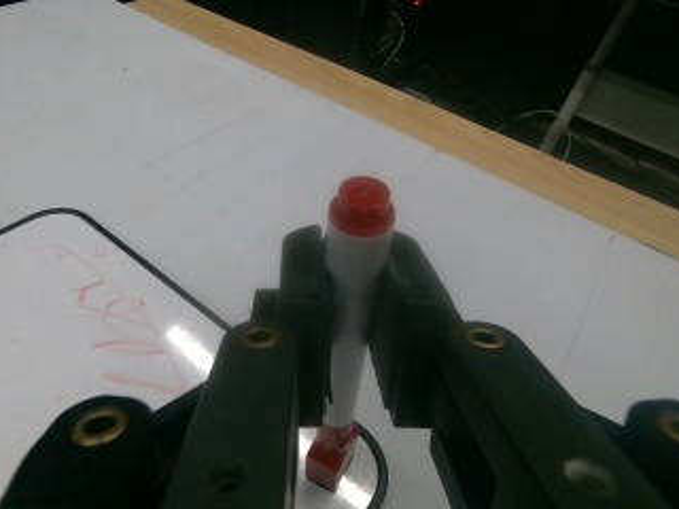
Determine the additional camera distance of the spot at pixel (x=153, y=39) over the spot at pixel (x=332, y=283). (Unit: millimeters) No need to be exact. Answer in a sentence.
My estimate is 297 millimetres.

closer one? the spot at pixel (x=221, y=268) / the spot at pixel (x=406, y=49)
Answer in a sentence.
It looks like the spot at pixel (x=221, y=268) is nearer.

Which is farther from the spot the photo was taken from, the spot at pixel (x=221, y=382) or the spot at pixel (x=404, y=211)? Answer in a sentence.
The spot at pixel (x=404, y=211) sits farther back.

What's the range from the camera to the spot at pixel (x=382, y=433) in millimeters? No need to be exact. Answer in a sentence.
Its depth is about 174 millimetres.

